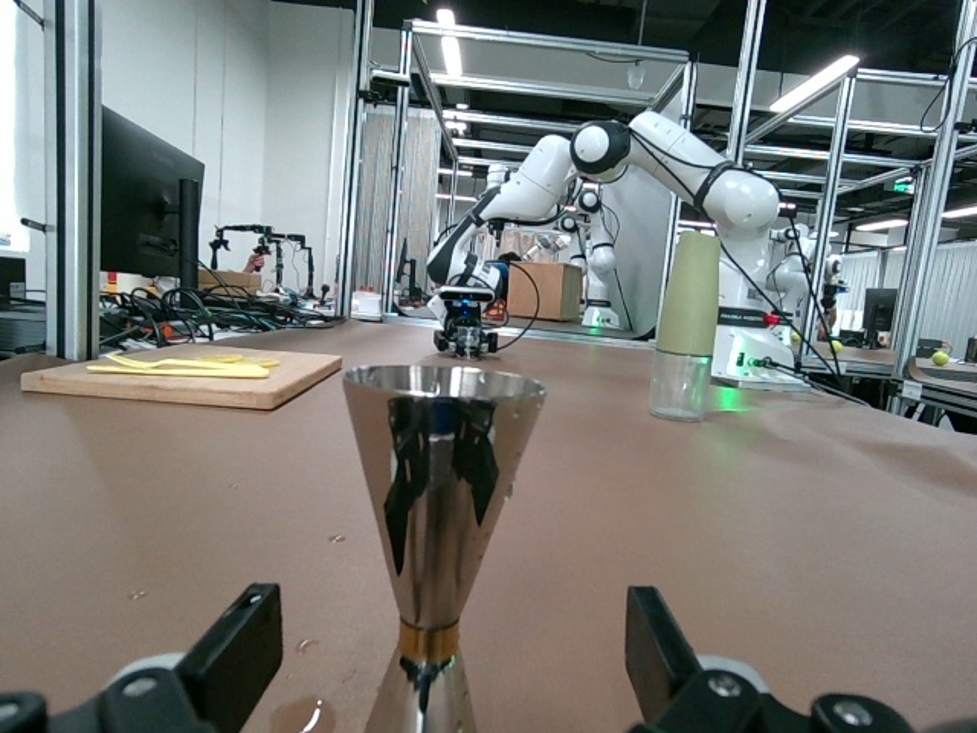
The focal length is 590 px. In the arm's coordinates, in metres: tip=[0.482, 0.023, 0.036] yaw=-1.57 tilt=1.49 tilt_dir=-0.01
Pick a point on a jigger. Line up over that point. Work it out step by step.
Jigger: at (440, 487)
Spot straight below the gripper: (456, 596)
Offset right in the image ≈ -0.004 m
Offset up in the image ≈ -0.036 m (measured parallel to the ground, though from here the point appears above the landing spot)
Image right, in the arm's axes = (cos(yaw), sin(yaw)) = (cos(-1.57), sin(-1.57)) = (0.001, -1.000)
Image up, in the arm's axes = (-sin(yaw), cos(yaw)) = (1.000, 0.001)
Move = offset right × image right + offset up × image up = -0.004 × (0.001, -1.000) + (-0.036) × (1.000, 0.001) = (-0.036, 0.004) m
New position = tip + move = (0.482, 0.023) + (-0.036, 0.004) = (0.446, 0.027) m
Distance to move = √((-0.036)² + 0.004²) = 0.036 m
Lined up before the move (within 0.02 m)? 0.036 ≥ 0.02, so no
